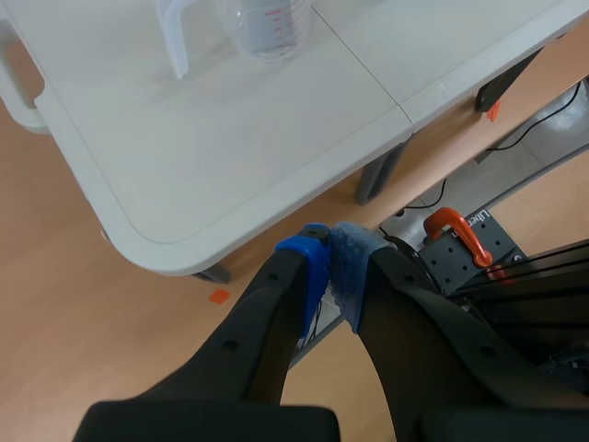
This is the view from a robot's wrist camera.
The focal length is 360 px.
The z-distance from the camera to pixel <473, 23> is 349 mm.
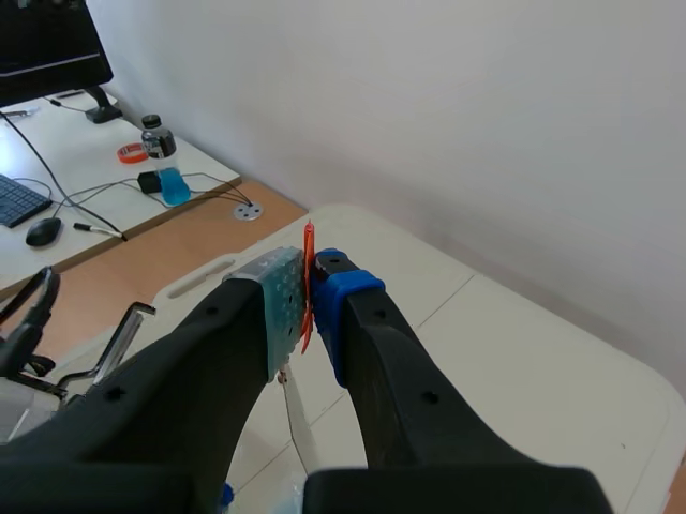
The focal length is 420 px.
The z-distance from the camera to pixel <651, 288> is 572 mm.
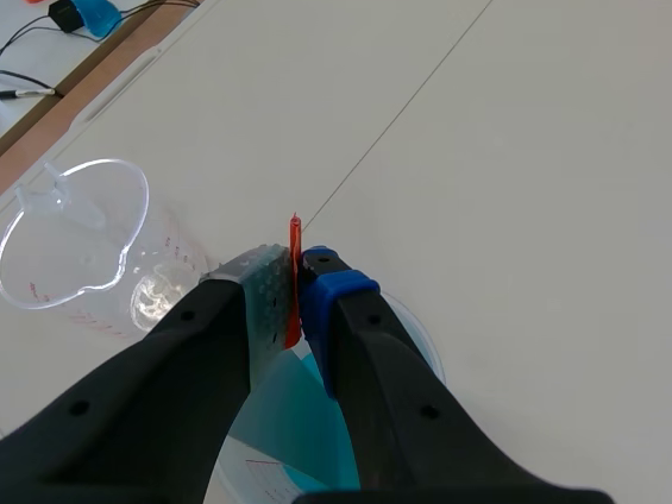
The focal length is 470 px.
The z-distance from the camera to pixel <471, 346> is 260 mm.
